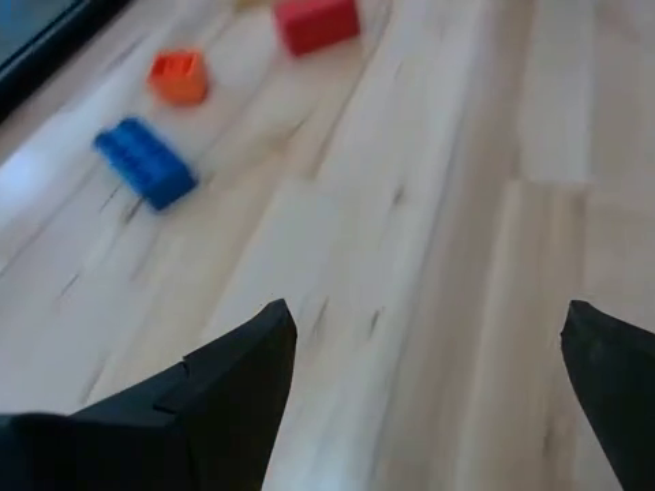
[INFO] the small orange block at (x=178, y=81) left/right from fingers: left 153 mm
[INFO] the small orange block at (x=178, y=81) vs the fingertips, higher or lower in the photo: higher
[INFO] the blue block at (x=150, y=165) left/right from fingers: left 147 mm
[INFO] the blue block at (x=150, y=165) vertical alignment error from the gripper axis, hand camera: up 14 mm
